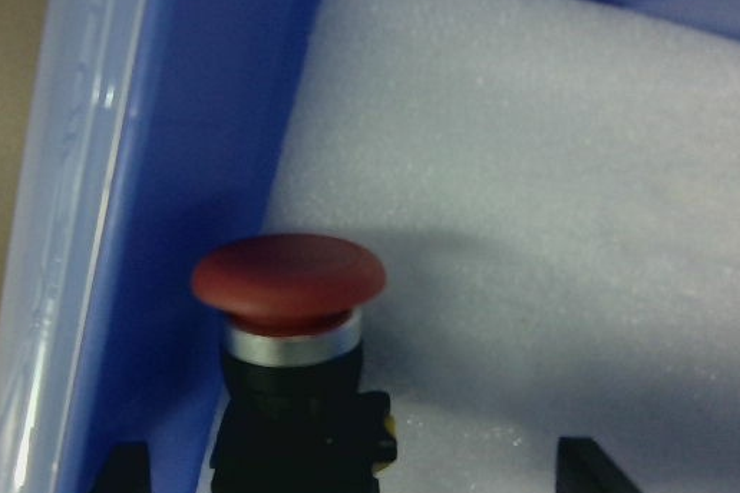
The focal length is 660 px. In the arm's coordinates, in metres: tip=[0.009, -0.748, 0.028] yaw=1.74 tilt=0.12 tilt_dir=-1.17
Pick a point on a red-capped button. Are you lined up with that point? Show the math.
Red-capped button: at (287, 284)
Where the gripper would land: (348, 457)
Offset right in the image ≈ -0.010 m
Offset up in the image ≈ 0.050 m
Image right, in the arm's axes = (cos(yaw), sin(yaw)) = (cos(1.74), sin(1.74)) = (-0.168, 0.986)
Image up, in the arm's axes = (-sin(yaw), cos(yaw)) = (-0.986, -0.168)
Move = offset right × image right + offset up × image up = -0.010 × (-0.168, 0.986) + 0.050 × (-0.986, -0.168) = (-0.048, -0.018) m
Goal = tip + move = (0.009, -0.748) + (-0.048, -0.018) = (-0.039, -0.766) m
Length of the move = √((-0.048)² + (-0.018)²) = 0.051 m
Lined up (within 0.02 m)? 0.051 ≥ 0.02, so no
